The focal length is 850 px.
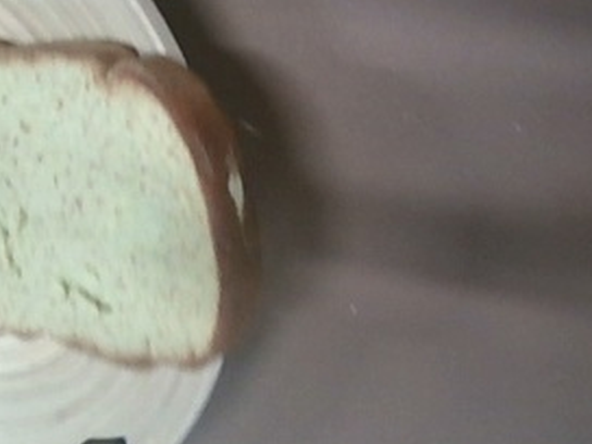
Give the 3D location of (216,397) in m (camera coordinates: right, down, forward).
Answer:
(-0.031, 0.072, 0.365)

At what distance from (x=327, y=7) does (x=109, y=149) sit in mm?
84

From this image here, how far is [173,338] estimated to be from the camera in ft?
0.987

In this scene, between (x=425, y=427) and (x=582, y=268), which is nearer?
(x=582, y=268)

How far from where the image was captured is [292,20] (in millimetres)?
287

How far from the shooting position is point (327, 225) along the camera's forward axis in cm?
31.2

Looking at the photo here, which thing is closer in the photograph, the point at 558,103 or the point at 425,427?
the point at 558,103

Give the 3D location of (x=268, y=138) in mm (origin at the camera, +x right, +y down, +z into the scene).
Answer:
(-9, -30, 308)

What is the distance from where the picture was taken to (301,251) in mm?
321

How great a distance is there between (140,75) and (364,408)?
15.8cm

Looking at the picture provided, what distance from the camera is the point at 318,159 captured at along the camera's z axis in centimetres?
30.3

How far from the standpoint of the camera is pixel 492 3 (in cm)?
25.7

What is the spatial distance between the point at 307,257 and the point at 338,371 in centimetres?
4.9

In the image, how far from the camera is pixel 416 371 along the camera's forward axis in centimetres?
32.2

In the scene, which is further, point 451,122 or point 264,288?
point 264,288

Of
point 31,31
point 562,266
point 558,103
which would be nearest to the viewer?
point 558,103

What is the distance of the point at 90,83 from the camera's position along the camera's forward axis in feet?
0.892

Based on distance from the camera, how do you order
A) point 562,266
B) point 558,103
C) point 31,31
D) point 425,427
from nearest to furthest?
point 558,103, point 562,266, point 31,31, point 425,427

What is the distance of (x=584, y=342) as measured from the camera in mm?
290

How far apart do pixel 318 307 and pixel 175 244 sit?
0.233 ft

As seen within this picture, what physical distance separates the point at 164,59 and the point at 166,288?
0.076 metres

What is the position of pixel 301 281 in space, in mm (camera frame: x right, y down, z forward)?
(3, 22, 327)

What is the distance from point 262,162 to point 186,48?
1.91 inches
